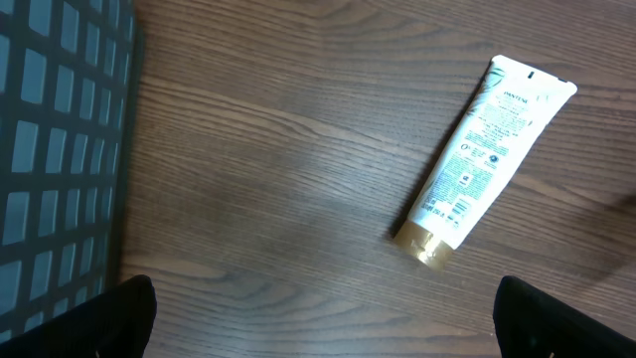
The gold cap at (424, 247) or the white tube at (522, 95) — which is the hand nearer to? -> The gold cap.
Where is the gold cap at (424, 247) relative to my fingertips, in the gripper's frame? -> 89 mm to the right, 96 mm down and 147 mm forward.
